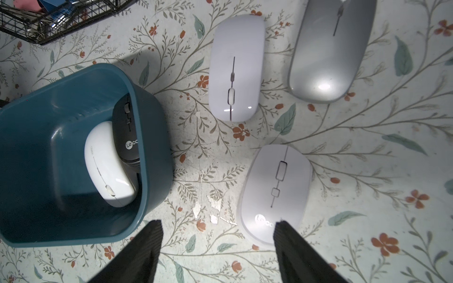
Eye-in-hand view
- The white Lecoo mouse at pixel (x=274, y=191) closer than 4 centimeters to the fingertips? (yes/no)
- no
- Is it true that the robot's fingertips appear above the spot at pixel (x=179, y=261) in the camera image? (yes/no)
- yes
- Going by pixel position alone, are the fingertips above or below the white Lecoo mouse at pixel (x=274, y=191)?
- below
